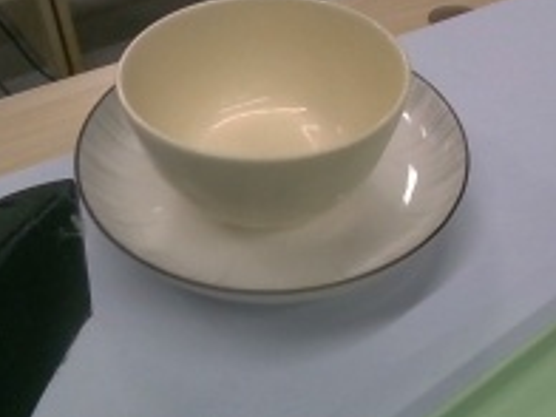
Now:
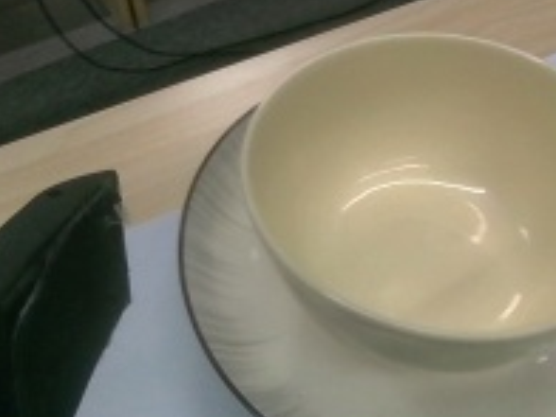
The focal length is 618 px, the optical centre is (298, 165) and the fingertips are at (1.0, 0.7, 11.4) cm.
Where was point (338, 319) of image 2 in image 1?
[197, 171]
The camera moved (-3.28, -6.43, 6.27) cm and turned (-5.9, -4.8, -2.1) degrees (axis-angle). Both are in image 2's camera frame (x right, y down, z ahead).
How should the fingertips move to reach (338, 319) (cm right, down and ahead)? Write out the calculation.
Same point in image 1: (197, 171)
Lens distortion: small
With the camera's turn undone = (197, 171) rotated by (5.9, 4.8, 2.1) degrees = (250, 105)
Shift in y = 105 - 319 = -214 px
Pixels from centre = 105 - 165 = -60 px
Depth = (focal length * move down - pixels from centre * move ahead) / shift = (618 * (-6.43) - (-60) * 6.27) / (-214) = (-3973.74 - (-376.2)) / (-214) = -3597.54 / (-214) = 16.8 cm
Right of the camera = (x - centre x) * depth / focal length = (338 - 298) * 16.8 / 618 = 1.1 cm
Down from the camera = (y - centre y) * depth / focal length = (319 - 165) * 16.8 / 618 = 4.2 cm
Offset = (right, down, depth) - fingertips = (1.1, 4.2, 16.8) - (1.0, 0.7, 11.4) = (0.1, 3.5, 5.4) cm
Between the fingers? no
